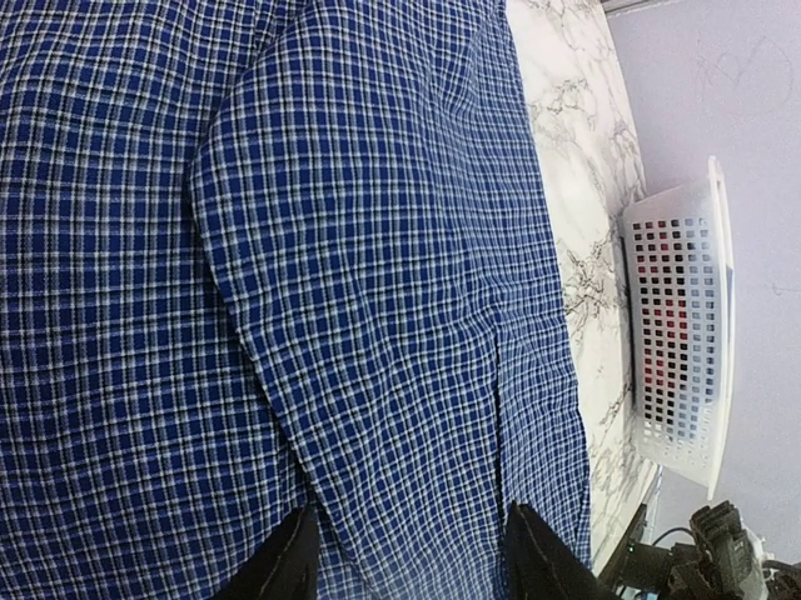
Quick one: down or up in the image to get the gripper clear of the basket near [677, 231]?
=> Down.
To reach the plaid cloth near [282, 296], which way would the basket near [677, 231] need to slide across the image, right or left?
=> Left.
If a person carried the plaid cloth near [282, 296] to the basket near [677, 231], would they be moving it farther from the camera or closer to the camera?
=> Farther.
With this view, which vertical direction should the gripper go to avoid bumping into the plaid cloth near [282, 296]?
=> Down.
